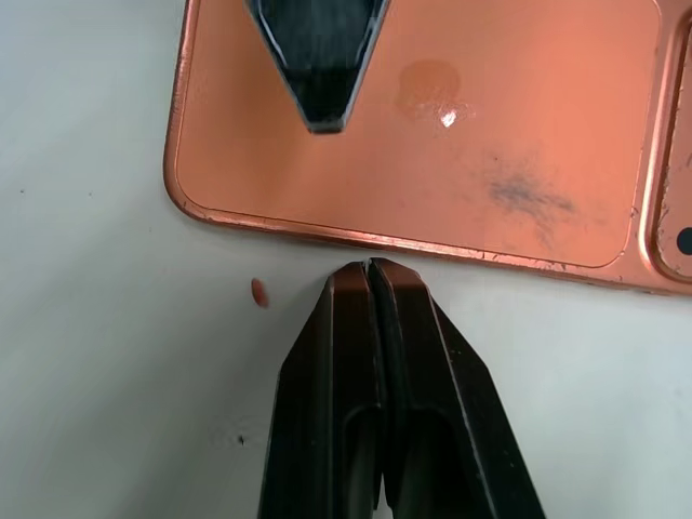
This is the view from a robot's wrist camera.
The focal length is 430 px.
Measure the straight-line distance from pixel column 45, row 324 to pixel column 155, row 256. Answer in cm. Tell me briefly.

approx 3 centimetres

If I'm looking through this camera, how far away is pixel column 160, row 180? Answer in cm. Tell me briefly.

I'd estimate 10 centimetres.

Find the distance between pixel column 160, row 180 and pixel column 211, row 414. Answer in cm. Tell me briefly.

That's roughly 5 centimetres.

